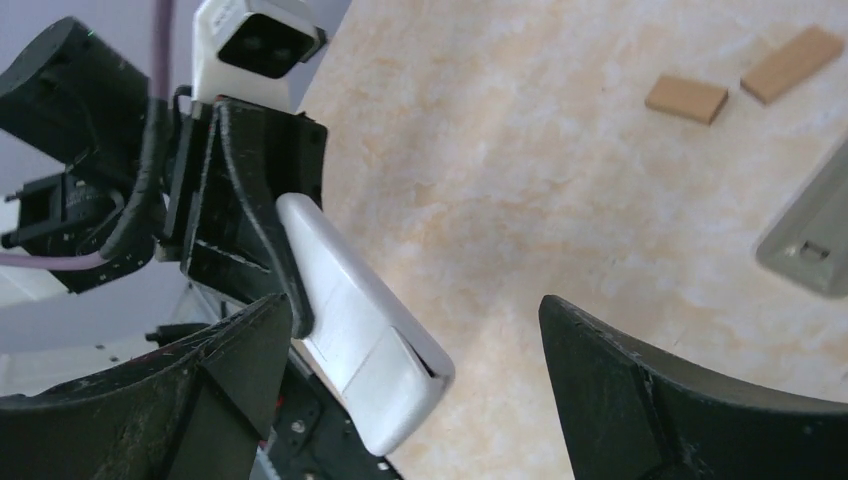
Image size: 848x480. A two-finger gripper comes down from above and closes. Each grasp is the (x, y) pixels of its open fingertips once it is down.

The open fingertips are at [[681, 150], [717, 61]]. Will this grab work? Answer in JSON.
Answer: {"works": true}

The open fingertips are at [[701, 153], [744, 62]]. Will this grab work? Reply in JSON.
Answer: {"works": false, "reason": "blocked"}

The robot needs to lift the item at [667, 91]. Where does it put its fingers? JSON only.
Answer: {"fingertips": [[668, 129], [702, 75]]}

